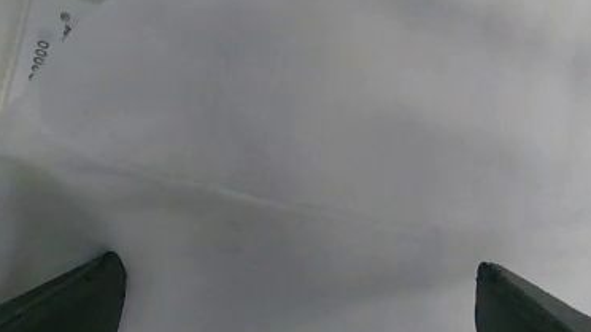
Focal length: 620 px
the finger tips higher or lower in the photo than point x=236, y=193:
Lower.
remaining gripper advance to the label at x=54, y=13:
2.9 cm.
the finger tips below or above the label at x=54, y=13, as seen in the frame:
Below.
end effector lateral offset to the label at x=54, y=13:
Left 4.9 cm.
